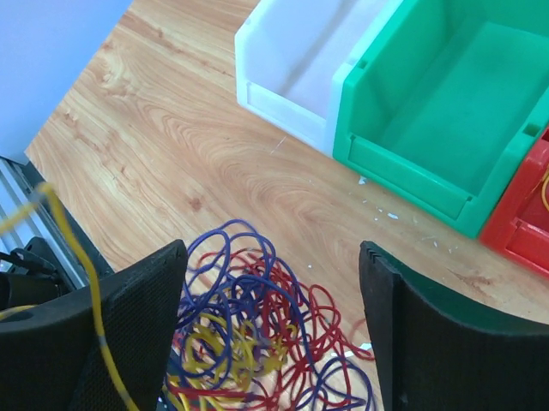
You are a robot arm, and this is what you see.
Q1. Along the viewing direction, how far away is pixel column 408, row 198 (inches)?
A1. 10.0 inches

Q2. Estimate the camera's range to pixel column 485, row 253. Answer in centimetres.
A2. 25.1 centimetres

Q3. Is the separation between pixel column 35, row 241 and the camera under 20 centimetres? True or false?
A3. false

